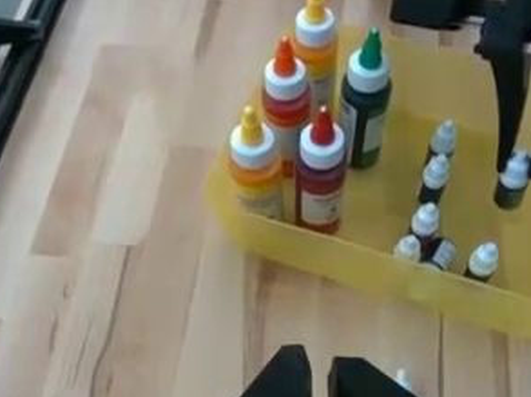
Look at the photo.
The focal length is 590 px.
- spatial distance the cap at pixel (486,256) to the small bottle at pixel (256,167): 16.0 centimeters
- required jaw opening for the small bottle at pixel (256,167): 3.2 centimeters
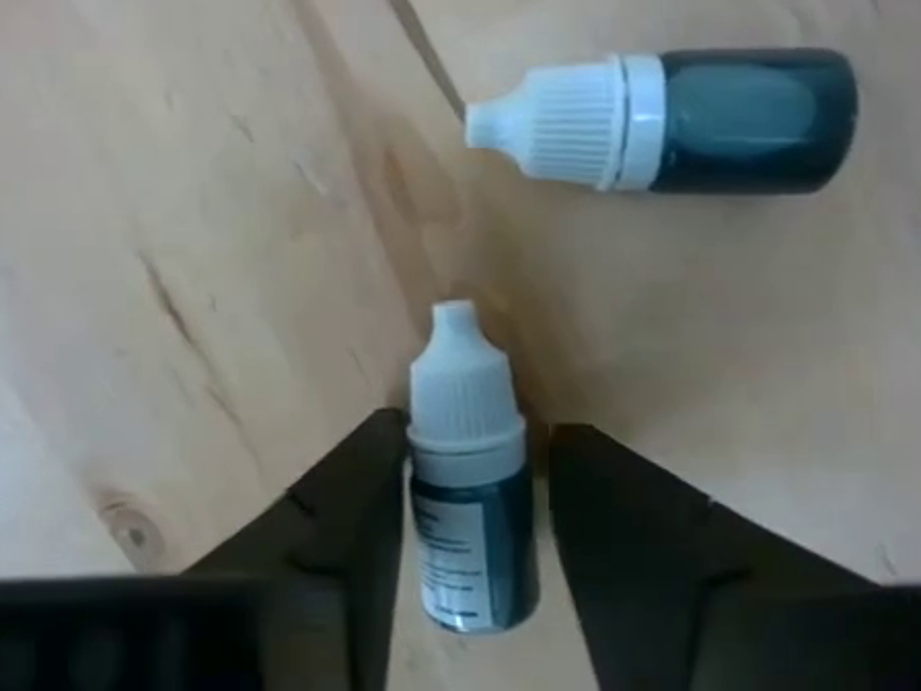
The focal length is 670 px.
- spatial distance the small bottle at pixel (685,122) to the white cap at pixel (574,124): 1.3 centimeters
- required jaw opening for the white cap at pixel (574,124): 1.4 centimeters
